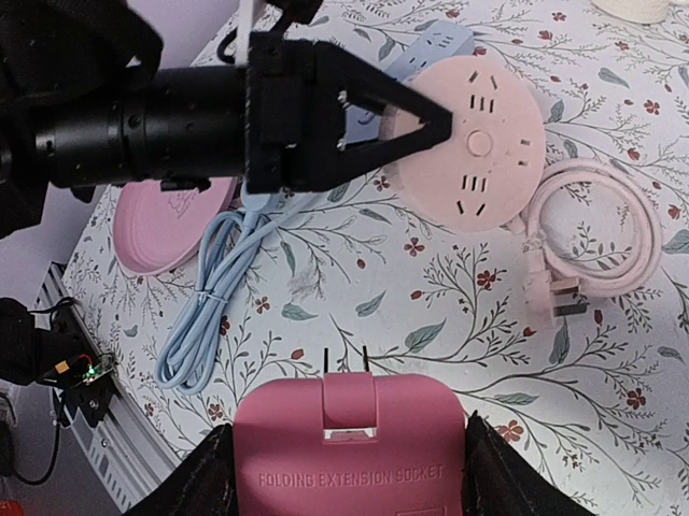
Is the pink folding plug block seen at (350,445) nearer to the camera than the round pale pink socket seen at (474,141), or the other way round?
Answer:
The pink folding plug block
When you look at this picture and think about how far things are from the camera, which would you say is nearer, the spot at pixel (628,435) or the spot at pixel (413,34)?
Answer:
The spot at pixel (628,435)
So how far away from us is the spot at pixel (348,467) in this picture?
Answer:
Approx. 85 mm
